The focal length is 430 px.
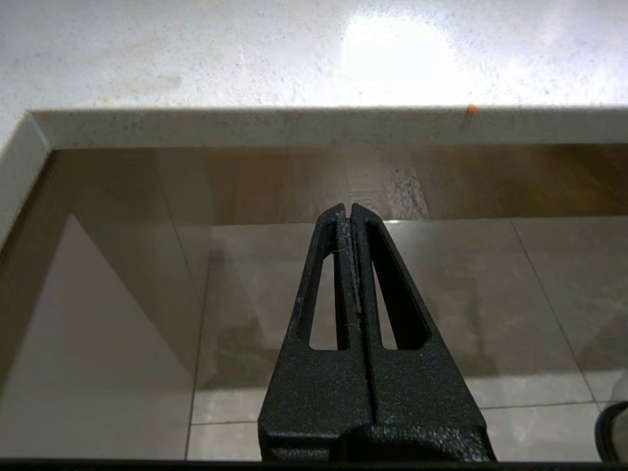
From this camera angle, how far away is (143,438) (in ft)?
1.987

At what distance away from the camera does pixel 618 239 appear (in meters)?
1.433

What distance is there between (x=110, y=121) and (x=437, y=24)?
339 mm

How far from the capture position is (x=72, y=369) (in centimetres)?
40.3

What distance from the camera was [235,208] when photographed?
1.463 m

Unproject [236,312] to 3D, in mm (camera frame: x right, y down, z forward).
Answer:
(-217, 215, 1184)

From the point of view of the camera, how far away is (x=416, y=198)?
60.70 inches

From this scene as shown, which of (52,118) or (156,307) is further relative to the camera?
(156,307)

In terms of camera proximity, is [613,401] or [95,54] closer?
[95,54]

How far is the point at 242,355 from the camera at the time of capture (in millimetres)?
1101

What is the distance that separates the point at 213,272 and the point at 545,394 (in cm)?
95.5

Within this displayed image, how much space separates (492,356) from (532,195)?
728 millimetres

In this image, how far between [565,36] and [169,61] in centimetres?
39.8

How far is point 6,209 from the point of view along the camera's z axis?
29.4 centimetres

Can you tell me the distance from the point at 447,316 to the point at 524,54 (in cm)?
90.3

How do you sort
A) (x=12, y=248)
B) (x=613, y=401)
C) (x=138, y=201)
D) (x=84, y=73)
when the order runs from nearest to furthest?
(x=12, y=248), (x=84, y=73), (x=138, y=201), (x=613, y=401)

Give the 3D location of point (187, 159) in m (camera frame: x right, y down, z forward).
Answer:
(-0.278, -0.166, 0.934)

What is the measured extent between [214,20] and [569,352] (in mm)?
1191

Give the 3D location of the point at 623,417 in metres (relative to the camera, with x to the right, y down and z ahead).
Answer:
(0.704, 0.413, 0.961)

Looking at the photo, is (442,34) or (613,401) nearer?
(442,34)

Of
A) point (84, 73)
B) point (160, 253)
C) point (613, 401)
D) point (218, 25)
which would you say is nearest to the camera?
point (84, 73)

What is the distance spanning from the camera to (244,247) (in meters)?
1.343

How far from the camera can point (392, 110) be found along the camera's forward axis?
351mm
